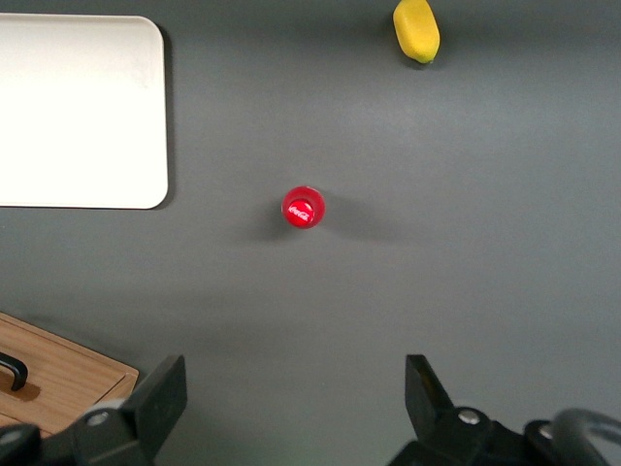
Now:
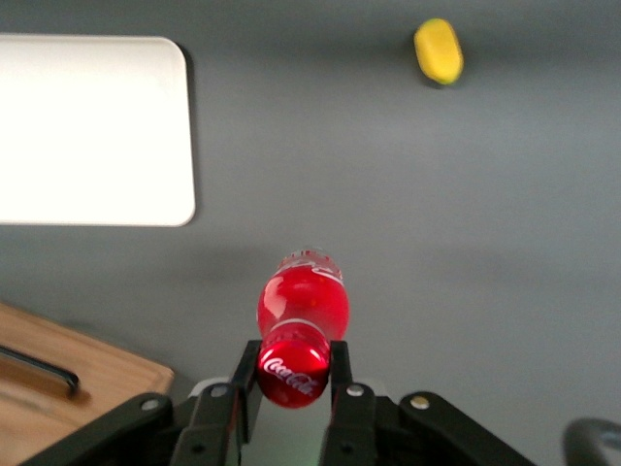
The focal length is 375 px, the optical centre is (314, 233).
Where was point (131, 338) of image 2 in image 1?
[95, 333]
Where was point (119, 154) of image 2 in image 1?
[93, 134]
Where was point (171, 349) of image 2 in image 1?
[137, 347]
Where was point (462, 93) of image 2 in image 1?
[442, 73]
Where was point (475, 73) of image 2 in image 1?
[455, 52]
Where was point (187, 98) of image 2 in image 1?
[164, 77]
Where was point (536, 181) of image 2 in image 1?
[524, 163]
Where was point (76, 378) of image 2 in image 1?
[24, 369]
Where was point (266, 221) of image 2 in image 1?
[242, 205]
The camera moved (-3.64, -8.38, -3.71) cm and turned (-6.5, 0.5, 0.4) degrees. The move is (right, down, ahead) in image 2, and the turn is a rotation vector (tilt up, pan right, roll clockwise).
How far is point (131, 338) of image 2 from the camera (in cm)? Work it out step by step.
Same point in image 1: (95, 333)
Lens distortion: small
Without the rotation = (95, 333) rotated by (6.5, -0.5, -0.4) degrees = (96, 290)
Shift in y = 290 - 338 = -48 px
Pixels from centre = 290 - 233 = 57 px
Depth = (focal length * move down - pixels from centre * move ahead) / shift = (375 * (-8.38) - 57 * (-3.71)) / (-48) = (-3142.5 - (-211.47)) / (-48) = -2931.03 / (-48) = 61.1 cm
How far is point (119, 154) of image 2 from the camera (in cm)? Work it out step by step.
Same point in image 1: (93, 134)
Lens distortion: small
Without the rotation = (93, 134) rotated by (6.5, -0.5, -0.4) degrees = (79, 88)
Shift in y = 88 - 154 = -66 px
Pixels from centre = 88 - 233 = -145 px
Depth = (focal length * move down - pixels from centre * move ahead) / shift = (375 * (-8.38) - (-145) * (-3.71)) / (-66) = (-3142.5 - 537.95) / (-66) = -3680.45 / (-66) = 55.8 cm
